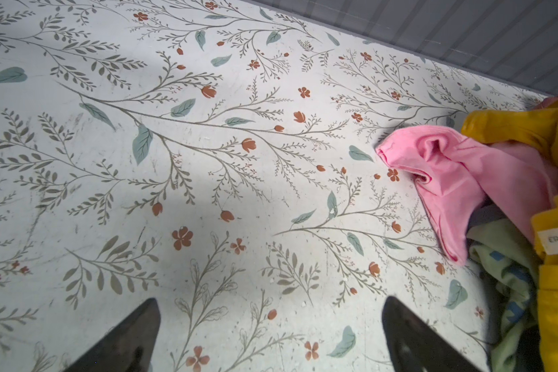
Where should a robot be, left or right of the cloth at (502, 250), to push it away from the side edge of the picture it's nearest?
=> right
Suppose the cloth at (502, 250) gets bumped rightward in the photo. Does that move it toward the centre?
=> no
